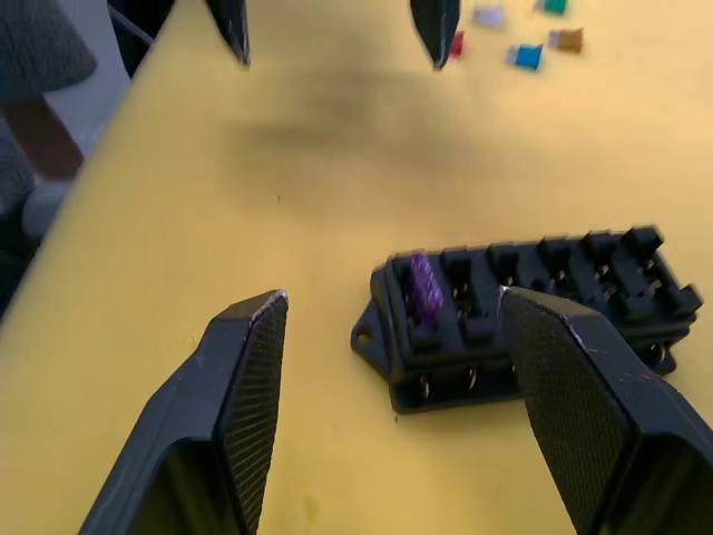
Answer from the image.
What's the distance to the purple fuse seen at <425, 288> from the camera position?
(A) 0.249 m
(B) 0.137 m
(B)
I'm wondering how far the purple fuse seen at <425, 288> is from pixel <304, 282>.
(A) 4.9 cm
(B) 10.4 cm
(A)
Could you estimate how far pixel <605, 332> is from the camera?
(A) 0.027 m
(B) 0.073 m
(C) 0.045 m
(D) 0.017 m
(B)
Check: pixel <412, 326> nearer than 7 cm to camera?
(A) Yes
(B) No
(B)
